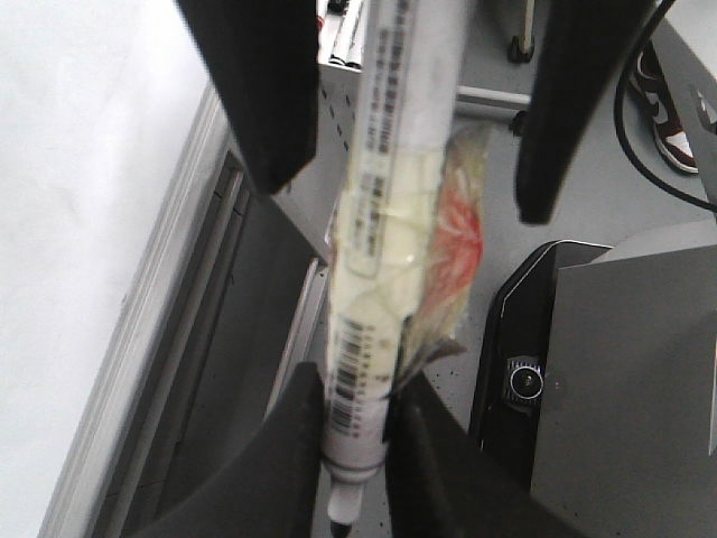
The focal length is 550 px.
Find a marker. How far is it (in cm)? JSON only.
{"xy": [407, 94], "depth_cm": 7.7}
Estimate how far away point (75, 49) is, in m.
0.249
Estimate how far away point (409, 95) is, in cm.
7.7
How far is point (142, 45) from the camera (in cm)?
27.0
